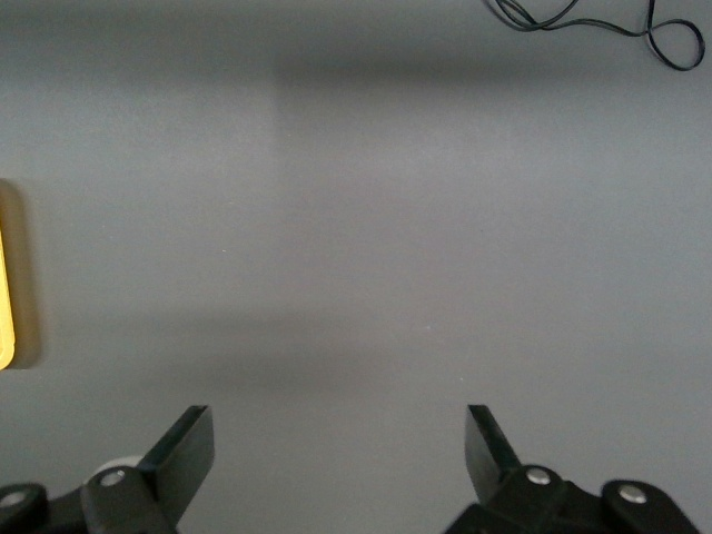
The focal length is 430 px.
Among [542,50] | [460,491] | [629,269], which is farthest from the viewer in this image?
[460,491]

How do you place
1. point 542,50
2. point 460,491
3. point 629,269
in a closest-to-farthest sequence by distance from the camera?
point 542,50
point 629,269
point 460,491

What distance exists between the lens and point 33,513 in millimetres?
95

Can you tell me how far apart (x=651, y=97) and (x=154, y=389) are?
2.483 feet

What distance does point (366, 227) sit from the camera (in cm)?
55.9

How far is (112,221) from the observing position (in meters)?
0.567

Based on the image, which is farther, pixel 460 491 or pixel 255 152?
pixel 460 491

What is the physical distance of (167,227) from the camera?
566 millimetres

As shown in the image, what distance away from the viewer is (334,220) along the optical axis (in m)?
0.559

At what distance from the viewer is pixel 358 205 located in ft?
1.819

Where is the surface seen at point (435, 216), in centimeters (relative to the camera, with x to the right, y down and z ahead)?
(9.9, -6.7, 55.4)

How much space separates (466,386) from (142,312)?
1.492 feet

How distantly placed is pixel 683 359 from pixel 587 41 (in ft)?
1.423

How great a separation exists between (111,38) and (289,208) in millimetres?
304

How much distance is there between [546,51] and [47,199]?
66.7cm

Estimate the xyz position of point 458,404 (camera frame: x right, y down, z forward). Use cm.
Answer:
(13.8, 18.7, 59.3)

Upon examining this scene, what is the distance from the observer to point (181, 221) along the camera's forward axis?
0.565 m

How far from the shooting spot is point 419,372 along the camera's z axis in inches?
23.14

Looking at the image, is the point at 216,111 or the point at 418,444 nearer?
the point at 216,111

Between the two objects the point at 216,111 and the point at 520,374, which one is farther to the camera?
the point at 520,374

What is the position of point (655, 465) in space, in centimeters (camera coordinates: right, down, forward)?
(41.8, 27.7, 60.0)

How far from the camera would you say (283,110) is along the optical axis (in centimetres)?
53.9

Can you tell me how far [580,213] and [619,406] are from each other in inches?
10.82
